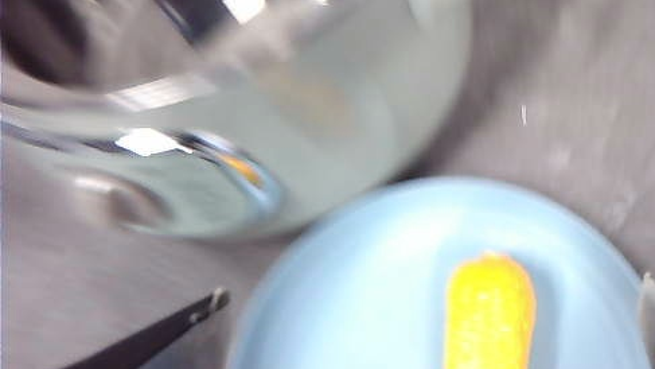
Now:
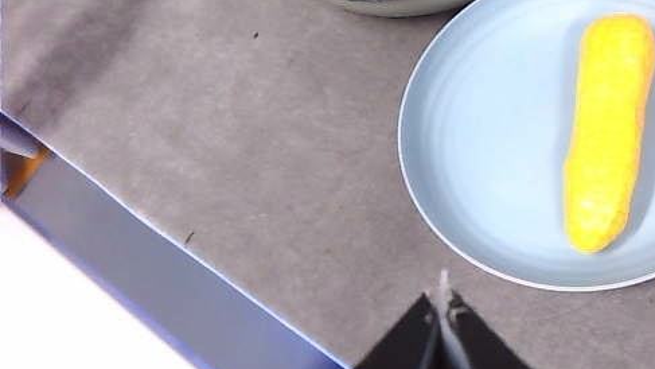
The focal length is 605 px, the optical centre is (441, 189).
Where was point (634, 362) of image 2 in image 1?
out of view
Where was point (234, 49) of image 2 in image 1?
[23, 265]
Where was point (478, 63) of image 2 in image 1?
[328, 300]
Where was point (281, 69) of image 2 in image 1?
[82, 295]
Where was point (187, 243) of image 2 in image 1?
out of view
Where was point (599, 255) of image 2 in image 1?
out of view
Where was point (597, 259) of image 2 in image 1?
out of view
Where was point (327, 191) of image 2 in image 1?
out of view
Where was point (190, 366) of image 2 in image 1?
out of view
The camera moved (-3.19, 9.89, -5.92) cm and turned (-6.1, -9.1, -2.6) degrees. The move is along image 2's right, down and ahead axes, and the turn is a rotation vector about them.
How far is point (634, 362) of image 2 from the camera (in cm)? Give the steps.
Match in image 1: out of view, so can't triangulate
Depth ≈ 29.3 cm
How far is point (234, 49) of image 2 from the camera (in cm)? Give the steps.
Match in image 1: (23, 265)
Lens distortion: small
Corrected for the turn = (23, 265) rotated by (6.1, 9.1, 2.6) degrees = (153, 181)
Disparity in y = 181 − 49 = 132 px
Pixels from centre = 181 − 189 = -8 px
Depth = (focal length × move down − pixels from centre × move ahead) ÷ disparity = (605 × 9.89 − (-8) × (-5.92)) ÷ 132 = (5983.45 − 47.36) ÷ 132 = 5936.09 ÷ 132 = 45.0 cm
